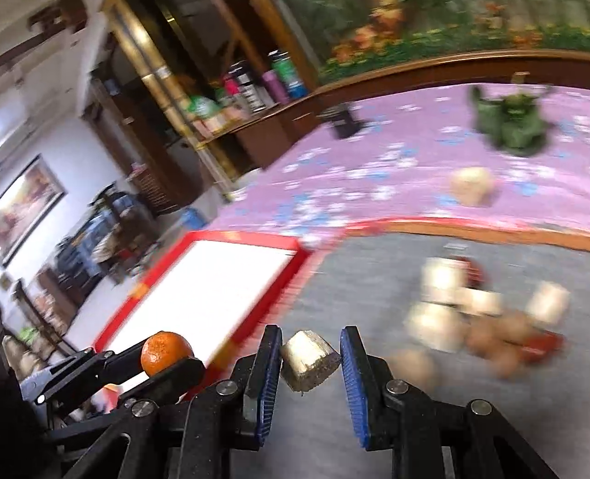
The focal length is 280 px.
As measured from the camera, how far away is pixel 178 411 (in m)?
0.066

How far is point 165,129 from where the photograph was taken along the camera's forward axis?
4007mm

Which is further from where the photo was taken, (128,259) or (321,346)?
(128,259)

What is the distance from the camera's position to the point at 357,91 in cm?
126.1

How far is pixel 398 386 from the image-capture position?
0.070m

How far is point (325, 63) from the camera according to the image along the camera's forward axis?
1324 millimetres

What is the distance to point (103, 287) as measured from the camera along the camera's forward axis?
11.072 feet

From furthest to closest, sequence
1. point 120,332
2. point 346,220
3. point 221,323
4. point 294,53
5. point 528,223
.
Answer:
1. point 294,53
2. point 120,332
3. point 346,220
4. point 221,323
5. point 528,223

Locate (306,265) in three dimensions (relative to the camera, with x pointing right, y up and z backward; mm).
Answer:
(12, -26, -278)

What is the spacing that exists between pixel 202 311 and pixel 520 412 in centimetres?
31.6

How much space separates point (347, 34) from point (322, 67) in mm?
263

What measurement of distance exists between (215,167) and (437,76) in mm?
1773

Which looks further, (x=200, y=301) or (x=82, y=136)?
(x=82, y=136)

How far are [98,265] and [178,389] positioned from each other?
361.9cm

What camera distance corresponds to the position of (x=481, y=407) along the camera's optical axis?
5.5 cm

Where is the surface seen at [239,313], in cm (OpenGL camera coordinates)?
(-5.7, -7.4, -27.8)

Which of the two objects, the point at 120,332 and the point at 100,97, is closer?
the point at 120,332

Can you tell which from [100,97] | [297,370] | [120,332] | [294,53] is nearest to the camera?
[297,370]

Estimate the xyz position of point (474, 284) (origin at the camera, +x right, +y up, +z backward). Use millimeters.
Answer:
(121, -29, -162)

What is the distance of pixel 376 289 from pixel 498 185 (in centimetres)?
17.6

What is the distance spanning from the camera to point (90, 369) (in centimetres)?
12.9

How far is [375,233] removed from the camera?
0.261m

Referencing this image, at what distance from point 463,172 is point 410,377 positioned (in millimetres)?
198
